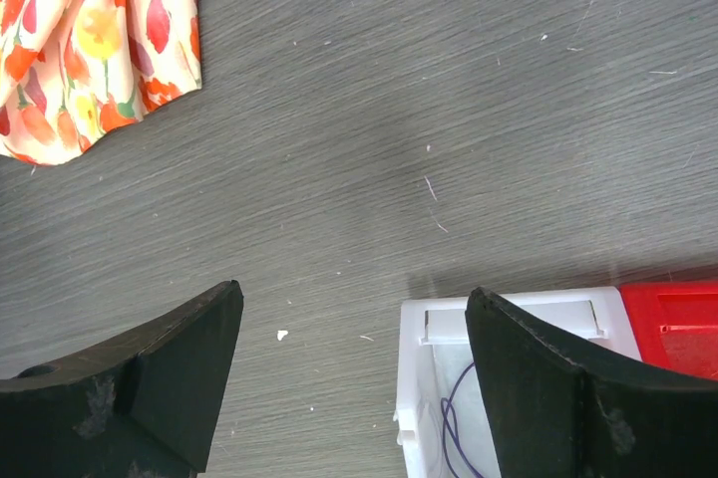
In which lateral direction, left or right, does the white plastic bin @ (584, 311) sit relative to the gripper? Right!
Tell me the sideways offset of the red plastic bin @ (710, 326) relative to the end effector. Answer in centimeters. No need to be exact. 17 cm right to line up with the red plastic bin @ (710, 326).
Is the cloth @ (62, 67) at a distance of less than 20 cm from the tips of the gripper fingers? no
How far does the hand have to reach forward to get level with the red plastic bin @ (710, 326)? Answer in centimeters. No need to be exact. Looks like 2 cm.
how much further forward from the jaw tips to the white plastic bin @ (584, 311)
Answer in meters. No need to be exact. 0.04 m or so.
